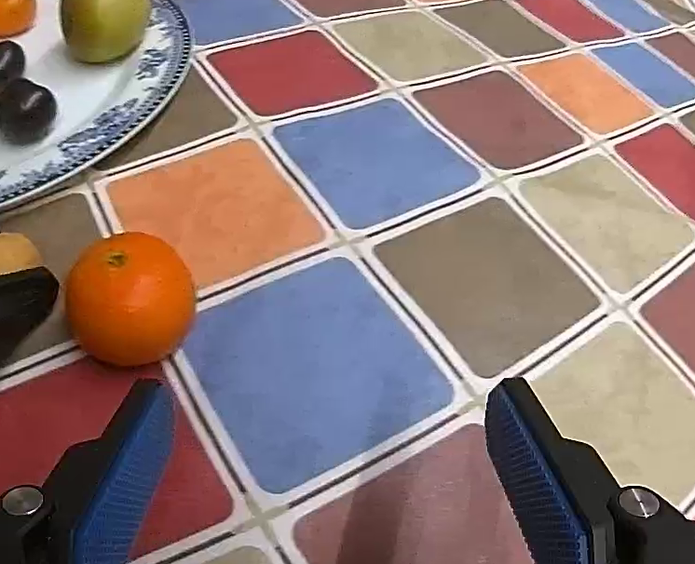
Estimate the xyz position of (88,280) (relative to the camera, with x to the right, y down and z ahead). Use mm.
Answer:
(-73, 1, 151)

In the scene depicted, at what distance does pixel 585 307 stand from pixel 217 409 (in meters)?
0.135

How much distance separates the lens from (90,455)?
0.292 feet

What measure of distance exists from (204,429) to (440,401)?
71mm

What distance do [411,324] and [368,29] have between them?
7.74 inches

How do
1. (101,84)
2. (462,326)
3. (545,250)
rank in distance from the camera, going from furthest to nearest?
(101,84), (545,250), (462,326)

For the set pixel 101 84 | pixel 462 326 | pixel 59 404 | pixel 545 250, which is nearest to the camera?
pixel 59 404

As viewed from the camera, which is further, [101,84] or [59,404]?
[101,84]

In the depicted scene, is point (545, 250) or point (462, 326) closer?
point (462, 326)

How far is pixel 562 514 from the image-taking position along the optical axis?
0.080 meters

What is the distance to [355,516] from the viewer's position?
0.150 m

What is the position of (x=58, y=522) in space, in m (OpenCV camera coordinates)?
(-0.043, 0.037, 0.073)

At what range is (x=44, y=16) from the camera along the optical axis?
283 mm

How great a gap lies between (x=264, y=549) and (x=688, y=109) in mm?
340

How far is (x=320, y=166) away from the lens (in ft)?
0.761

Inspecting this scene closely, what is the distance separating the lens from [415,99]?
10.54 inches

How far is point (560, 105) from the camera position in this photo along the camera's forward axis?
283 millimetres

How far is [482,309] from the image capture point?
19.7 cm

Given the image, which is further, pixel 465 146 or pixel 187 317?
pixel 465 146

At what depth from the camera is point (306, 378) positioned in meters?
0.174

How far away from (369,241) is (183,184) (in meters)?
0.076

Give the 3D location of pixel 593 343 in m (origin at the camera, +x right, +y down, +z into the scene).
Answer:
(0.089, 0.024, 0.193)

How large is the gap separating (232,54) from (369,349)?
182 mm
